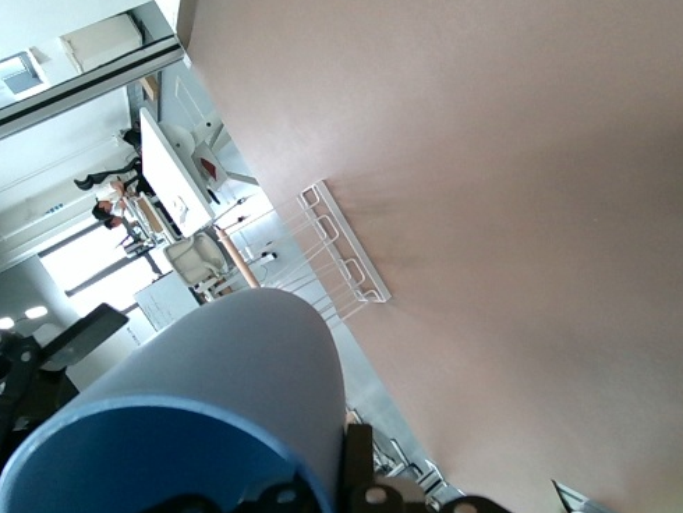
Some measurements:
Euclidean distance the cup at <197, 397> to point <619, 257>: 398 mm.
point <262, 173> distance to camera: 1195 mm.
